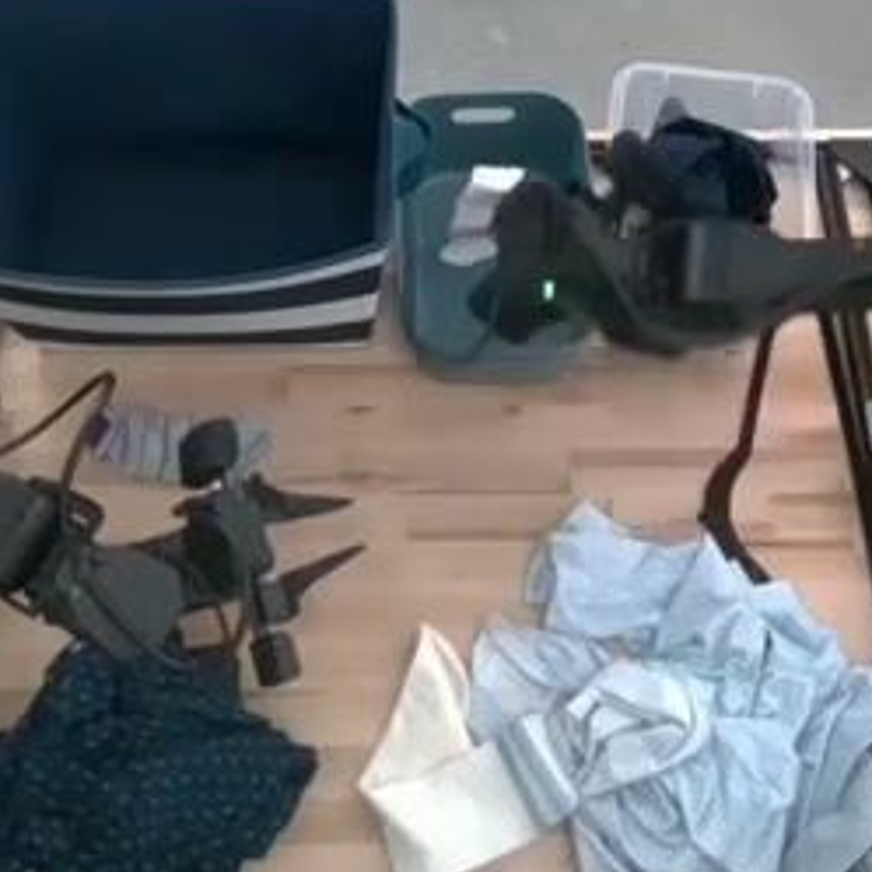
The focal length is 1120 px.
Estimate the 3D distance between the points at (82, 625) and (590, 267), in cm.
38.7
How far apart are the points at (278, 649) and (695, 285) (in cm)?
36.0
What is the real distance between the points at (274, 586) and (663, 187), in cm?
42.0
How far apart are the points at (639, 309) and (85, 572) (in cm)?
38.5
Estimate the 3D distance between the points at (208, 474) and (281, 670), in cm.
14.0
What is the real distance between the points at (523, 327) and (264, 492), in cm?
25.8
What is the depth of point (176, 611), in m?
0.734
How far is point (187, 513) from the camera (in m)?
0.716
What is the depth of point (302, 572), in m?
0.760
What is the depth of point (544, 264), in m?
0.741
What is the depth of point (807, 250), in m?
0.720
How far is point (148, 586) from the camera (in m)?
0.653
